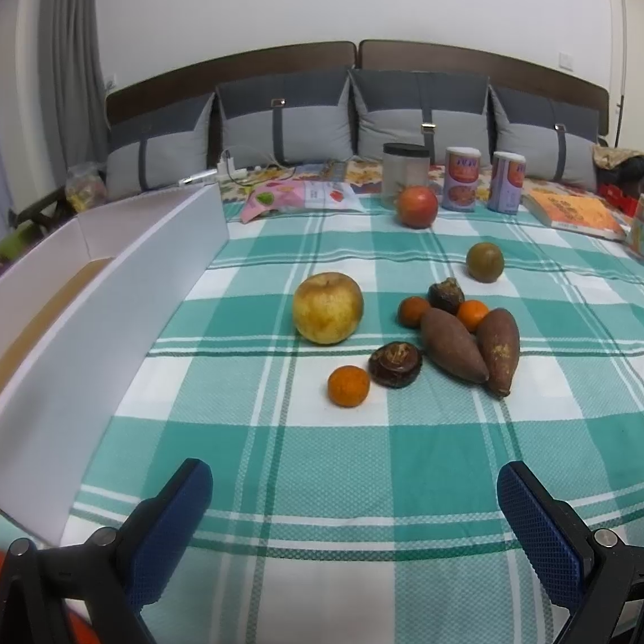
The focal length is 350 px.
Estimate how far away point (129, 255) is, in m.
0.267
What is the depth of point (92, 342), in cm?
22.7
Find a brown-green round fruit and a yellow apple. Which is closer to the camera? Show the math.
Brown-green round fruit: at (483, 258), depth ≈ 37.6 cm
Yellow apple: at (327, 299), depth ≈ 28.7 cm
Compare the depths: 28.7 < 37.6
Closer to the camera: yellow apple
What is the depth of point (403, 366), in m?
0.268
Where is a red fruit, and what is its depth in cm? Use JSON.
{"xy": [417, 205], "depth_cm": 47.7}
